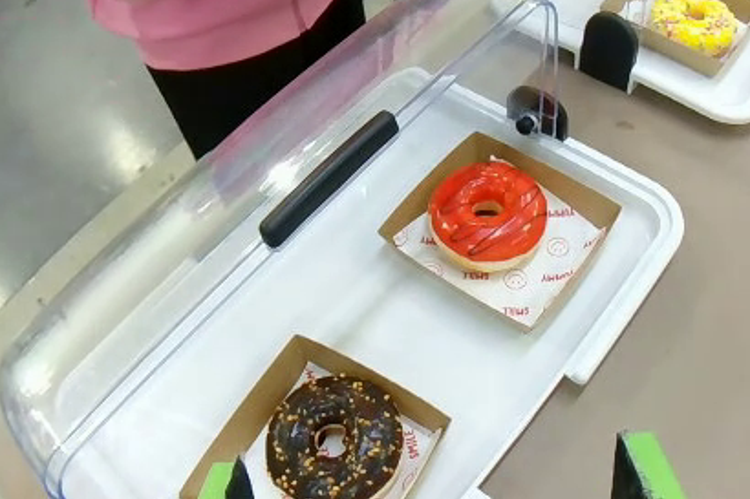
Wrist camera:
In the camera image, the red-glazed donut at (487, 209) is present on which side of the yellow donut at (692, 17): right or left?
Left.
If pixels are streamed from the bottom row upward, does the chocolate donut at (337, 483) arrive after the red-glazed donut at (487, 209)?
No.
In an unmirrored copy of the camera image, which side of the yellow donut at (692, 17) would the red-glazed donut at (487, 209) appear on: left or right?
Left.
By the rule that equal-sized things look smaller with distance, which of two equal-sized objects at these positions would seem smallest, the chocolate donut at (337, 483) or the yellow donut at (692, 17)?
The yellow donut.
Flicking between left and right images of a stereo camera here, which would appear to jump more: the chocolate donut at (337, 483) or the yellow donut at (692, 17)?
The chocolate donut.
